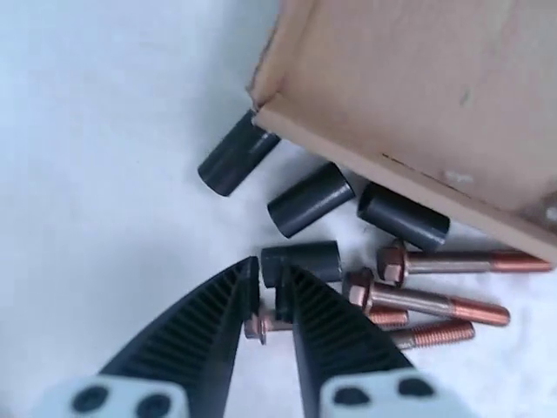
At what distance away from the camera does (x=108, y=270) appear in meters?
0.196

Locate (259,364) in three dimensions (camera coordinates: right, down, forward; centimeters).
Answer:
(-1.4, 7.9, 20.0)

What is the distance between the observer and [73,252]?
196 mm

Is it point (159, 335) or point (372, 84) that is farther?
point (372, 84)

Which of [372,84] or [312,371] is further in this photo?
[372,84]

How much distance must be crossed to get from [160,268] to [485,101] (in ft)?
0.534

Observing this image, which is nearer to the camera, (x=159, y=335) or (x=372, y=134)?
(x=159, y=335)

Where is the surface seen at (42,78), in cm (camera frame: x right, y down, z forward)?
(-11.0, -5.9, 17.6)

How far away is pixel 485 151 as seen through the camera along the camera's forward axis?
0.163m

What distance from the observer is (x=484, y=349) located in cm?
19.2

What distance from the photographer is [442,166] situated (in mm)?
166

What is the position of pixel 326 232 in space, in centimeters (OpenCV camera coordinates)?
(1.9, 1.1, 18.1)

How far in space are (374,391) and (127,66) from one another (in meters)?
0.162

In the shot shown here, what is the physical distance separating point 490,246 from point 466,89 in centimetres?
7.0

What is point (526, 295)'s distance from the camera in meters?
0.182

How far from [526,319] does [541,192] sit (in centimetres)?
6.2

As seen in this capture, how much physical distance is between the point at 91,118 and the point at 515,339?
224mm

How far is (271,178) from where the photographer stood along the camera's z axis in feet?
0.581

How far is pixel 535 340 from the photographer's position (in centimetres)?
18.8

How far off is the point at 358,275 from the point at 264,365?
0.070 metres

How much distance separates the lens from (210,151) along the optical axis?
0.176m
